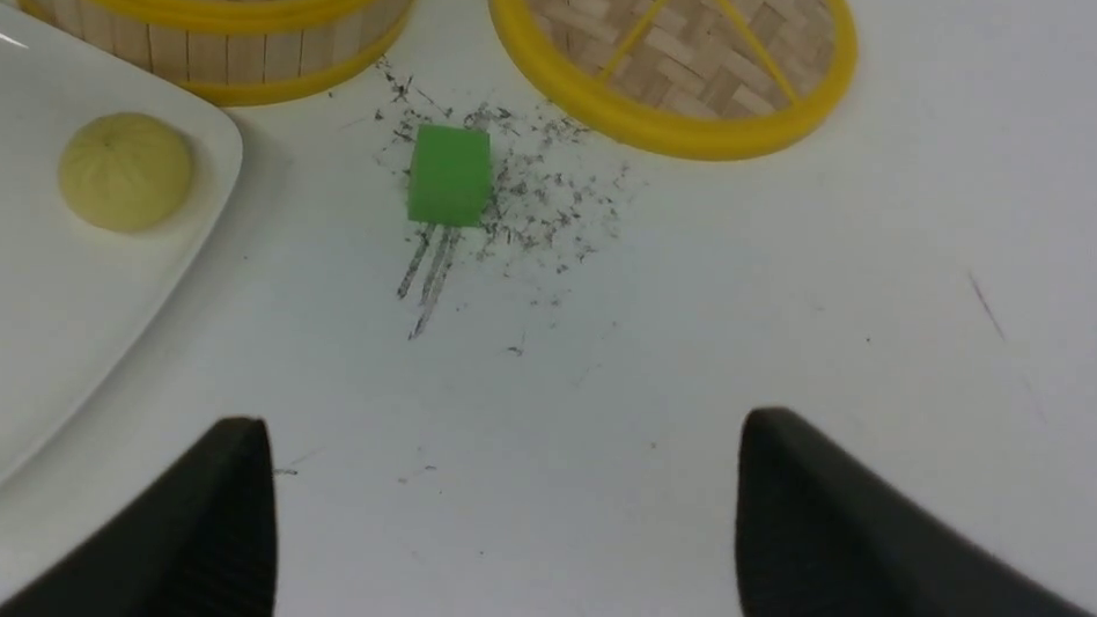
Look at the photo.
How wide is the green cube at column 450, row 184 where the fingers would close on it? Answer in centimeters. Roughly 3.8 cm.
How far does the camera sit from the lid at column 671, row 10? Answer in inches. Roughly 22.9 in.
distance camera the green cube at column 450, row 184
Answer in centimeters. Roughly 49.2 cm.
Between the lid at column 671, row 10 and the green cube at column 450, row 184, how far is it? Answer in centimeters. Roughly 18.2 cm.
